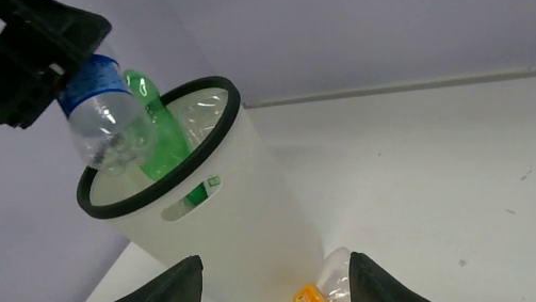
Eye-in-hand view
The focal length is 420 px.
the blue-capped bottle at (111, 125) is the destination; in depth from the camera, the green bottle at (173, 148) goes closer
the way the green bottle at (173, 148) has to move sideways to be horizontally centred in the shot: right.
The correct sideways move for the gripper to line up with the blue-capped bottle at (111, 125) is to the left.
